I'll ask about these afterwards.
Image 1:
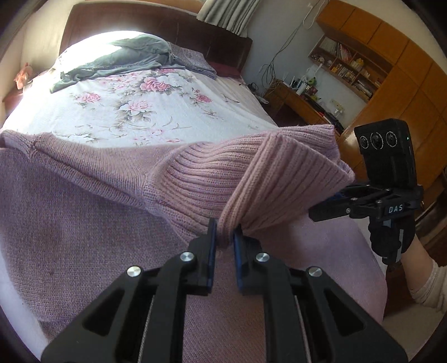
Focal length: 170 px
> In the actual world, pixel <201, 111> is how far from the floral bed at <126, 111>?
29.6 centimetres
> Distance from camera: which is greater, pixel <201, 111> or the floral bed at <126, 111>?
Pixel <201, 111>
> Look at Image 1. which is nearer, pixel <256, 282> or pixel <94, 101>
Pixel <256, 282>
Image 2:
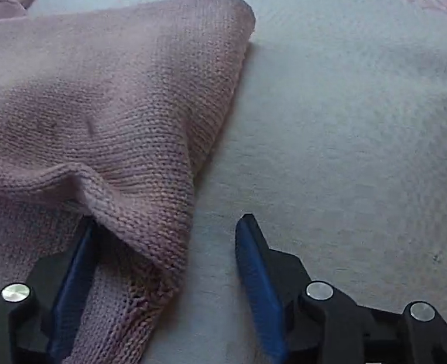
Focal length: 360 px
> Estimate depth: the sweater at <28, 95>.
12.5 centimetres
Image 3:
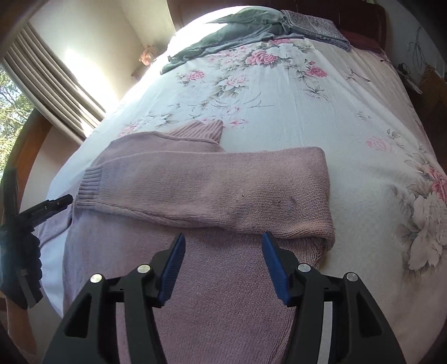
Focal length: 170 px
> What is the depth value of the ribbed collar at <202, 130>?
35.6 centimetres
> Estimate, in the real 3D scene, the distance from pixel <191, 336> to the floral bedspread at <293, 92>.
60.0 centimetres
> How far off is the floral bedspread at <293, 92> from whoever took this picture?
43.6 centimetres
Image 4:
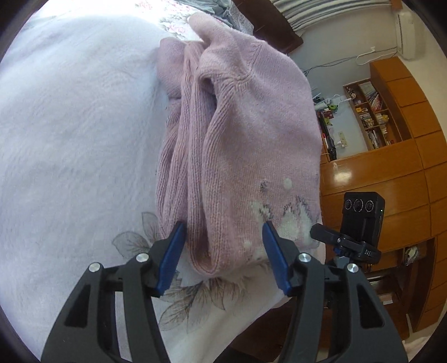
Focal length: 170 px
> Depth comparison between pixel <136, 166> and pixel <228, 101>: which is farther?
Pixel <136, 166>
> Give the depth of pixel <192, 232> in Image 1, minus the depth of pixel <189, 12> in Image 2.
-4.5 centimetres
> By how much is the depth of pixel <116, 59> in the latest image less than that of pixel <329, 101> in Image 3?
27.4 centimetres
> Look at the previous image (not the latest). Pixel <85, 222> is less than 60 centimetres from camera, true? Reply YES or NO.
YES
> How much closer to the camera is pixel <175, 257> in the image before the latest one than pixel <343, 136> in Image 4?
198.0 centimetres
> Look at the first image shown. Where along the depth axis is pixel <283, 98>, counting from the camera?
201.9 centimetres
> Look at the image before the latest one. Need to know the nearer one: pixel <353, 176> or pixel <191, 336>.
Pixel <191, 336>
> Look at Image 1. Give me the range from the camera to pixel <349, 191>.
17.0 centimetres
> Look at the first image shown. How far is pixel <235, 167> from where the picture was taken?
11.9 centimetres
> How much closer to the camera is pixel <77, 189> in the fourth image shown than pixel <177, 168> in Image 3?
14.5 centimetres
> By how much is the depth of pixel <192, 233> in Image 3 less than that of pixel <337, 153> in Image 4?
191.2 centimetres
